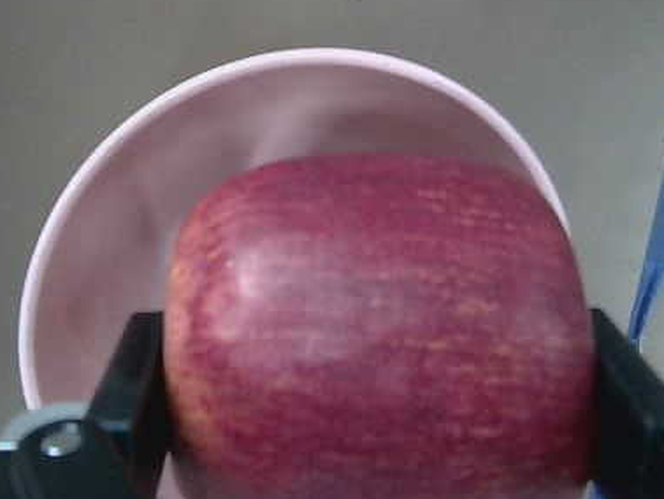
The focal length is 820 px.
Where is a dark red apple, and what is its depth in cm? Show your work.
Location: (380, 357)
Edge pixels: (166, 366), (592, 366)
Apparent size = 592 - 166 = 426 px
Real size ≈ 7.0 cm
Distance from the camera = focal length × real size / apparent size = 820 × 7.0 / 426 = 13.5 cm
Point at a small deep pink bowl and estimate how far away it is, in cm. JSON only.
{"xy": [304, 102], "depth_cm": 19.1}
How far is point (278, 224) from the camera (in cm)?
13.5
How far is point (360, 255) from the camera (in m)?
0.131
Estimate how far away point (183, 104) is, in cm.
16.9
